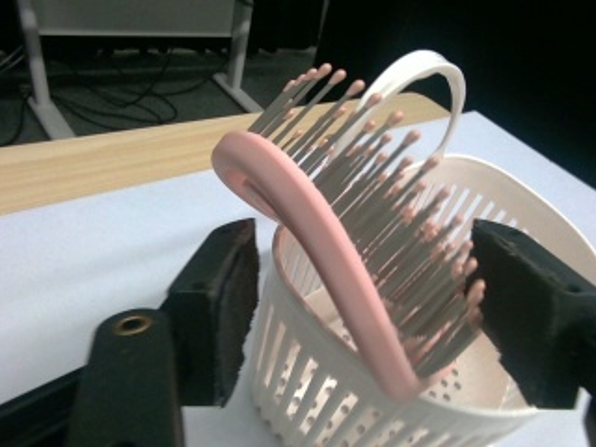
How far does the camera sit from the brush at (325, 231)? 0.071 m.
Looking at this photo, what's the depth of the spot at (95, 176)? 0.318 m.
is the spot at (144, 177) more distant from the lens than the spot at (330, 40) No.
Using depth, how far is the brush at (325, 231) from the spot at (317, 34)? 2.616 m.
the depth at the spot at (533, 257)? 0.076 m.
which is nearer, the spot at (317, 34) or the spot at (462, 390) The spot at (462, 390).
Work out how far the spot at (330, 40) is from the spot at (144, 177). 1.408 m.
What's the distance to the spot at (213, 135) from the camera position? 0.396 m.
